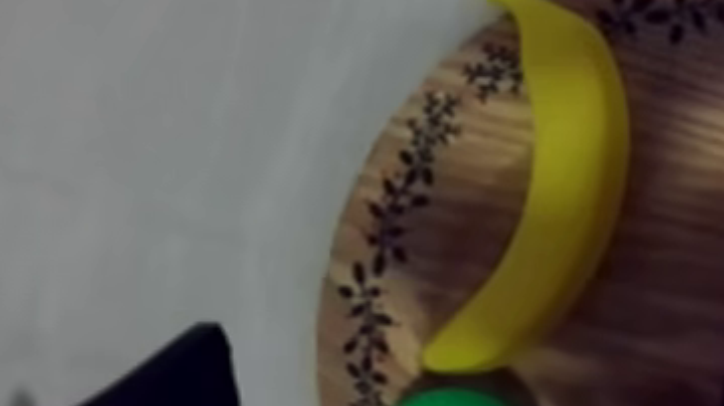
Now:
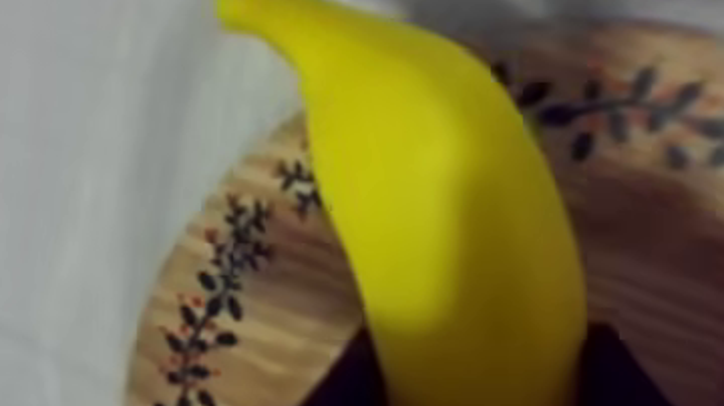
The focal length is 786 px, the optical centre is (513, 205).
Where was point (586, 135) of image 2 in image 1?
[678, 27]
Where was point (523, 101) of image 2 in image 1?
[634, 9]
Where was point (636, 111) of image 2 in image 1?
[709, 9]
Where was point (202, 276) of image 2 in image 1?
[402, 154]
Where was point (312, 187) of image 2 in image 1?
[493, 78]
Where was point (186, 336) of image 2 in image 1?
[385, 204]
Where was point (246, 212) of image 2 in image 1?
[439, 102]
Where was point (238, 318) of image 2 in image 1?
[429, 184]
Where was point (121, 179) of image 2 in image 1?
[332, 99]
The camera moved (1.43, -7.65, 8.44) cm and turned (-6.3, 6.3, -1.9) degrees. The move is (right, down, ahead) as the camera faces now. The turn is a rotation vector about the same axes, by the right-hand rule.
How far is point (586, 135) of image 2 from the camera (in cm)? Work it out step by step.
Match in image 1: (678, 27)
Lens distortion: too large to triangulate
Estimated depth: about 18.7 cm
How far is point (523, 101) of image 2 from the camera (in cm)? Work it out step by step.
Match in image 1: (634, 9)
Lens distortion: too large to triangulate
Estimated depth: about 18.8 cm
